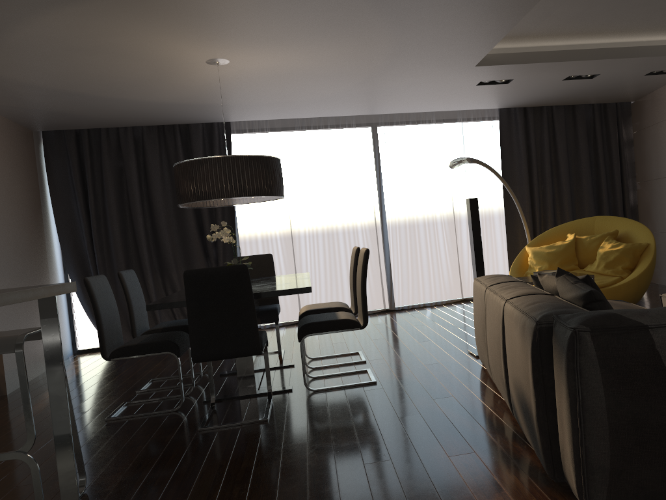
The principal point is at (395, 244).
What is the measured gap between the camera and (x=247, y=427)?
3.39 metres

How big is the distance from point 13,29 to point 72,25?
0.34 meters

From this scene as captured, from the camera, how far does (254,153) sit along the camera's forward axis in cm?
714

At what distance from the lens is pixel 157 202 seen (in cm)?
661

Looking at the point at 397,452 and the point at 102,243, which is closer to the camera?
the point at 397,452

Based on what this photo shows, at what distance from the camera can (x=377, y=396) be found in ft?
12.4

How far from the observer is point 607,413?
1958 millimetres

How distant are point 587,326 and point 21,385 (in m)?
2.22

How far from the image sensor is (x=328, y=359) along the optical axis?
5.05m

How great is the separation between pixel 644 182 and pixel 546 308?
6.12m

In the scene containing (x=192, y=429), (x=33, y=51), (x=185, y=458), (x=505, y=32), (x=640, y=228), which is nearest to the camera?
(x=185, y=458)

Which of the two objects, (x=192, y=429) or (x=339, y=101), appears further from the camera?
(x=339, y=101)

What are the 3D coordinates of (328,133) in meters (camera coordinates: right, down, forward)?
(-0.86, -1.43, 7.36)

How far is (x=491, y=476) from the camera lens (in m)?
2.42

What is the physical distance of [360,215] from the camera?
7.39 metres

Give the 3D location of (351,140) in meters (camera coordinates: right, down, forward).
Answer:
(-0.57, -1.33, 7.37)

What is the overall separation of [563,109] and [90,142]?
591cm

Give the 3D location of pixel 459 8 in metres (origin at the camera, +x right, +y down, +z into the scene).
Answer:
(0.42, -1.57, 3.80)

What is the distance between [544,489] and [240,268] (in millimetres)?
2047

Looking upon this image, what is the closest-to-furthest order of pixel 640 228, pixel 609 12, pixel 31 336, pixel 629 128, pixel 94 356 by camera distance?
pixel 31 336
pixel 609 12
pixel 640 228
pixel 94 356
pixel 629 128

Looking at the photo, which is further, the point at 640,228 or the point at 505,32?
the point at 640,228

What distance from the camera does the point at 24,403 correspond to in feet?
7.59

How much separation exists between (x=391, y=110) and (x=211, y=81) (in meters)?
2.49
